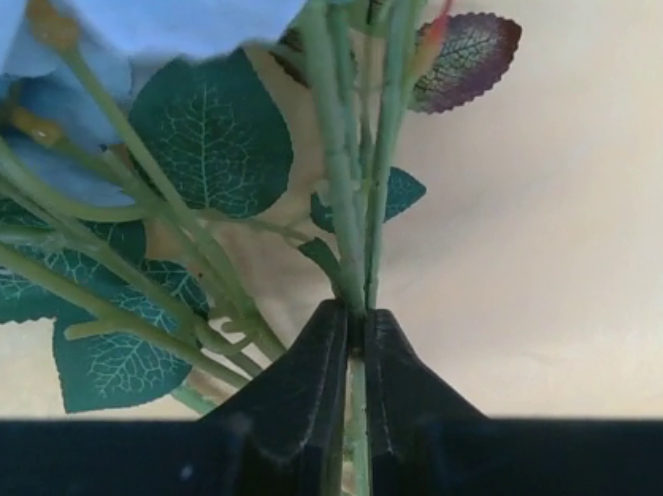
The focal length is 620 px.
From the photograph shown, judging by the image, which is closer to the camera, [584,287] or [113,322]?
[113,322]

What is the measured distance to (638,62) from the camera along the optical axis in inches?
6.25

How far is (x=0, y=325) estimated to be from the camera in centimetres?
14.0

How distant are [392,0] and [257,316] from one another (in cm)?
7.6

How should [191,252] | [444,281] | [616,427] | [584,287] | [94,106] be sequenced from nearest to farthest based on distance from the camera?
[616,427] < [94,106] < [191,252] < [444,281] < [584,287]

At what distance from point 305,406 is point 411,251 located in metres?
0.09

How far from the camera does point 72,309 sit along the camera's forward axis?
13.0 centimetres

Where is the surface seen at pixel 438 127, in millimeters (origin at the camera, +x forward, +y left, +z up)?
(150, -26, 29)

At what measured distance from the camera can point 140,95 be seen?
0.11m

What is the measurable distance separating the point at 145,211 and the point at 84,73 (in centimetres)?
3.0

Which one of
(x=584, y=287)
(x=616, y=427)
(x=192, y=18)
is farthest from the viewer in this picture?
(x=584, y=287)

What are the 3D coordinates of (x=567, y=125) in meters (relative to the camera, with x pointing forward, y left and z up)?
(0.162, -0.063, 0.033)

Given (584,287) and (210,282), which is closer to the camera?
(210,282)

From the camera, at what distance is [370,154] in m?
0.13

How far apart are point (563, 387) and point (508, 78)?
0.400 ft

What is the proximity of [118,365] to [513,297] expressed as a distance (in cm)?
11.4

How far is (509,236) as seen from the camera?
0.17m

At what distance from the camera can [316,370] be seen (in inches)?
3.91

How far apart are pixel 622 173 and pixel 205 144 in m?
0.12

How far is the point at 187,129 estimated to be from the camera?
4.53 inches

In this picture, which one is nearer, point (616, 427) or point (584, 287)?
point (616, 427)

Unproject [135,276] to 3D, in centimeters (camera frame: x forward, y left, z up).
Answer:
(12.6, 3.9, -0.6)

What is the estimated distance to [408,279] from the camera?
0.17m
